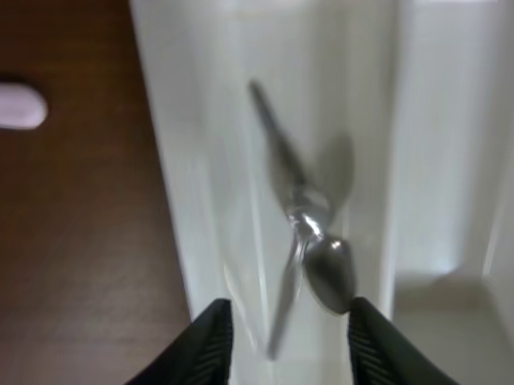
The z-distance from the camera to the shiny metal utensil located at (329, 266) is 209 mm.
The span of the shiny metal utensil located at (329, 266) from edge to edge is 30 mm.
